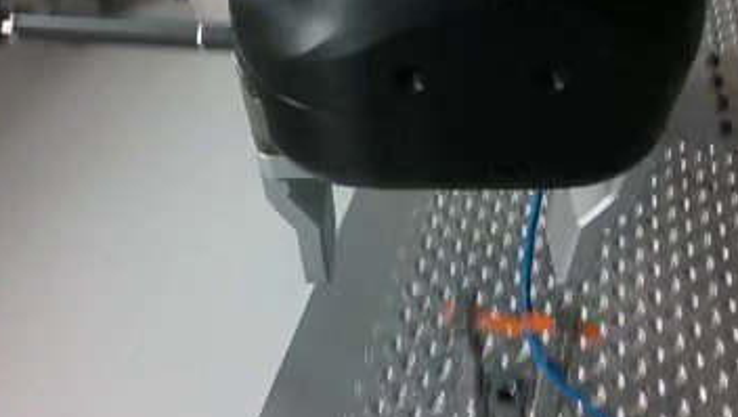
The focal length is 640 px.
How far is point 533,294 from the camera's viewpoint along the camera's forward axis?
374 millimetres

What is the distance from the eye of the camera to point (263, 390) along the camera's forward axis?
0.356 meters

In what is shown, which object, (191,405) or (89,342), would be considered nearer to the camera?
(191,405)

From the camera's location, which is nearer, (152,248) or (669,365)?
(669,365)

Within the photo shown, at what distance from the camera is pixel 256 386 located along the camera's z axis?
35.8cm

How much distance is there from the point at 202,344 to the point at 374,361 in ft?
0.351

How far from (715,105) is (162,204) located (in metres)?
0.427

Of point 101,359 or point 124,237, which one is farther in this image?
point 124,237

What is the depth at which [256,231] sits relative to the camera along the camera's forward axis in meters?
0.455

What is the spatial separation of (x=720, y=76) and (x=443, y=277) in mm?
303

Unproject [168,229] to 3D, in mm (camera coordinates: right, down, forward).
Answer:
(-144, 15, 466)

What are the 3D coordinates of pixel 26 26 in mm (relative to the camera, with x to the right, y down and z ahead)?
(-402, -214, 774)

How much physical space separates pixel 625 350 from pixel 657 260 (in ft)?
0.234

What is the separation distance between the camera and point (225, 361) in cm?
37.4

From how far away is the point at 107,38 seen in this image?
75.1 centimetres

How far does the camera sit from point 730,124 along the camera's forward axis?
1.525ft

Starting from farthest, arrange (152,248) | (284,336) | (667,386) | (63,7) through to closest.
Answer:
(63,7)
(152,248)
(284,336)
(667,386)

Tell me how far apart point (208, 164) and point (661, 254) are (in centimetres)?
34.1

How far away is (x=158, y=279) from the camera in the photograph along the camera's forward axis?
43.1 cm

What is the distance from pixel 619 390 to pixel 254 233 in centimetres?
25.9

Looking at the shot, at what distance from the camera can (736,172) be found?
0.429 meters

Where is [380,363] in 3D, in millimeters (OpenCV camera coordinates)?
(6, 87, 353)

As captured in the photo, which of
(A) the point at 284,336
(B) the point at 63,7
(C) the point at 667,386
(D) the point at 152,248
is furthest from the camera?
(B) the point at 63,7
